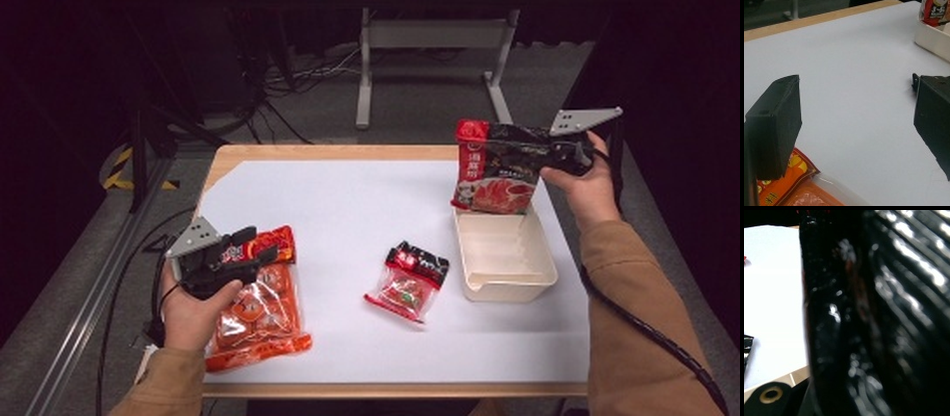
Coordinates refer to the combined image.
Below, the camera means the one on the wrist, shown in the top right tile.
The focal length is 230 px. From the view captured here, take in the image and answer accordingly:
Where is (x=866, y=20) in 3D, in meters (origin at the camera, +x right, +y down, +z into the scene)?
(0.045, -0.195, 0.531)

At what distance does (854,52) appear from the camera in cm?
41.9

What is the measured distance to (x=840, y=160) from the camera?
250mm

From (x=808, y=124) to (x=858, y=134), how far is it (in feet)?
0.208

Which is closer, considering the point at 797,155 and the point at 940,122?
the point at 940,122

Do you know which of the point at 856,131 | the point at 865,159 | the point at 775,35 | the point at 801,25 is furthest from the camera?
the point at 801,25

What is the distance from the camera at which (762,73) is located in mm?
345

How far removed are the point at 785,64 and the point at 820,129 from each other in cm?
14.6

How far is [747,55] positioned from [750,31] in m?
0.118

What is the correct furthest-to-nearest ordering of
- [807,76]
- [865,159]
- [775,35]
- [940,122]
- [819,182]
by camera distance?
[775,35], [807,76], [865,159], [819,182], [940,122]

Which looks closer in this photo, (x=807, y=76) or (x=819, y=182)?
(x=819, y=182)

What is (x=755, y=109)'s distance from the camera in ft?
0.256

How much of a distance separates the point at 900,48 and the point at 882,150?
0.832 feet

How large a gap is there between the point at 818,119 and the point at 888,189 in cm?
12.0

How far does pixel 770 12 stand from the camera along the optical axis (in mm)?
2000

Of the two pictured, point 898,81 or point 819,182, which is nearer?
point 819,182

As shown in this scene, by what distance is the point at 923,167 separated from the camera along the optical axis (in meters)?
0.256

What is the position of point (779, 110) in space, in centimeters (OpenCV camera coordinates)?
(-2.3, 0.3, 7.8)

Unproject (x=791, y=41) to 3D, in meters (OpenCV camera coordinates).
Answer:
(-0.105, -0.117, 0.424)

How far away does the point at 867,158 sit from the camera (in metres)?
0.256

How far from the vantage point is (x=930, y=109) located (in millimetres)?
95

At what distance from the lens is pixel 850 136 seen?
0.906ft

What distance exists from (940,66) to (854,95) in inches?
7.50
